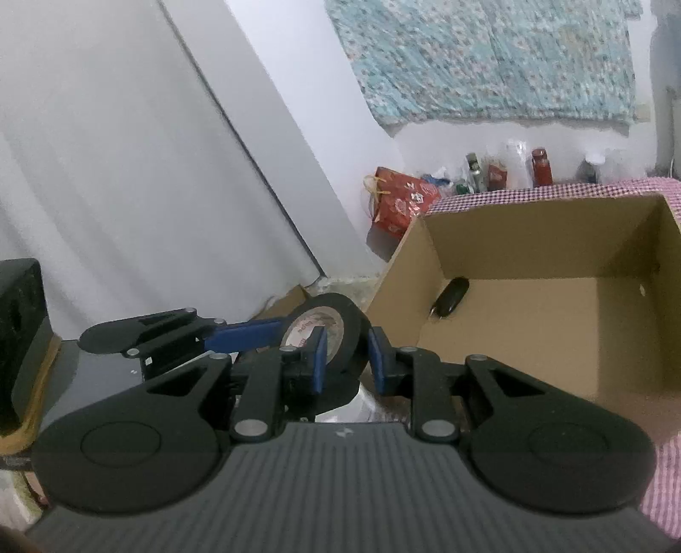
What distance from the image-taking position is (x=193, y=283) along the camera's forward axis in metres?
1.08

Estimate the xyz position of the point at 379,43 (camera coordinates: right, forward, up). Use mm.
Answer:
(141, 1149, 1062)

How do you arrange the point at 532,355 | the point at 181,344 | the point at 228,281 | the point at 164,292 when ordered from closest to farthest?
the point at 181,344 → the point at 532,355 → the point at 164,292 → the point at 228,281

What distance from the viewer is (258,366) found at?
0.295 feet

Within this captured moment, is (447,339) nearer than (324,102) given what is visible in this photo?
Yes

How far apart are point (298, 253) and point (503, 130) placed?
1.08 meters

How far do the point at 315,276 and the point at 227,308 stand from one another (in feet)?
1.51

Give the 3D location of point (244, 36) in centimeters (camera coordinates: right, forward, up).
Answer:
(-34.5, 80.8, 82.2)

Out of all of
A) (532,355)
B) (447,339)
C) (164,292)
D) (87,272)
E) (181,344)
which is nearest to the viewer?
(181,344)

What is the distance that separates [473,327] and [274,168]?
3.446 ft

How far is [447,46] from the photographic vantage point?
102.8cm

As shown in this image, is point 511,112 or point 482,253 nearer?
point 482,253

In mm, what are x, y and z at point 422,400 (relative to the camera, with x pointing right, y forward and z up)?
(18, 73, -29)

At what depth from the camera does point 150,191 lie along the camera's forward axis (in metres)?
0.92

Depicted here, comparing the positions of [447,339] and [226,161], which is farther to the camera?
[226,161]

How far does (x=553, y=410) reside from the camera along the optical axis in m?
0.06

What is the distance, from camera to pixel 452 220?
36.6cm

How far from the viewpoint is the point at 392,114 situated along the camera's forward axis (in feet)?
4.50

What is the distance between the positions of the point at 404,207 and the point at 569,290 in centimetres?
82.3

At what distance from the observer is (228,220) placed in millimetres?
1165

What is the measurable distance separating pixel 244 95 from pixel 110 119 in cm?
49.6

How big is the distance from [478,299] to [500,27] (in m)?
1.21

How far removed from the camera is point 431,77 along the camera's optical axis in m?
1.17
